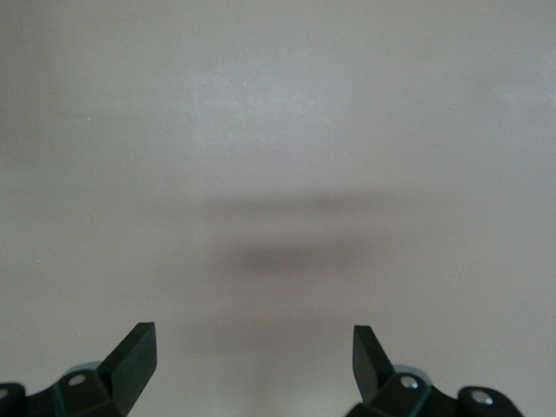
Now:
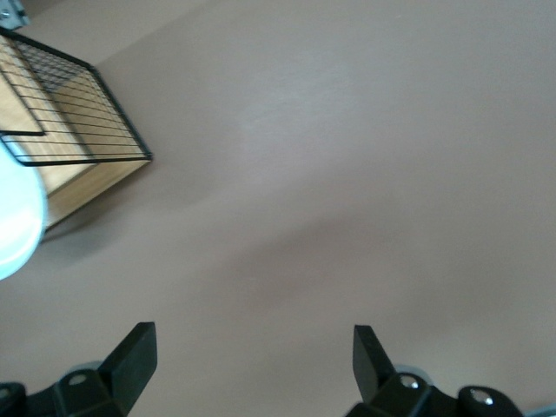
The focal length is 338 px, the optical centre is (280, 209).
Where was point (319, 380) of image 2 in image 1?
hidden
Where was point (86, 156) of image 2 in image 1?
out of view
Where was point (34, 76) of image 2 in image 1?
out of view
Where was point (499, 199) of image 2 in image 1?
[280, 274]
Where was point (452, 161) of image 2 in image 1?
[250, 226]
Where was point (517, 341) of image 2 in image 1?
[257, 399]
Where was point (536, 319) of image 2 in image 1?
[279, 385]
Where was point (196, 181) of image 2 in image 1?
[12, 150]
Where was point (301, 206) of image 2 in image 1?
[105, 212]
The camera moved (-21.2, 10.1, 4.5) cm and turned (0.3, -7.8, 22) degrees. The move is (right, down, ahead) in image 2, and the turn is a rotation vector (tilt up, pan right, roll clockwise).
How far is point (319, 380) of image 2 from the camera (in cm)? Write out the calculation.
Same point in image 1: hidden, so can't triangulate
Estimated depth ≈ 56.3 cm
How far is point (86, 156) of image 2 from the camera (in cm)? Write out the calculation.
Same point in image 1: out of view, so can't triangulate
Estimated depth ≈ 35.8 cm
